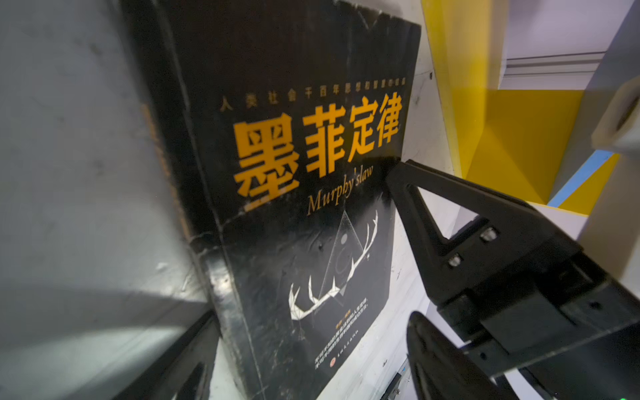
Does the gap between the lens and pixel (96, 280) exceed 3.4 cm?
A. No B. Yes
B.
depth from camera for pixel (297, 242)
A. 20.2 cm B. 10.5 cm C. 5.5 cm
B.
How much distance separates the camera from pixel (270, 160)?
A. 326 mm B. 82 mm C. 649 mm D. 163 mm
B.
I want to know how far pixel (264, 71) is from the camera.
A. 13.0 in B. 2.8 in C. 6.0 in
B.
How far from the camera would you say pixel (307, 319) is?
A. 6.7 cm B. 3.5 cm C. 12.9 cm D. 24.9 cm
C.
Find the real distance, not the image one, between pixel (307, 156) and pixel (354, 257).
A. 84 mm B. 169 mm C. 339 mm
A.
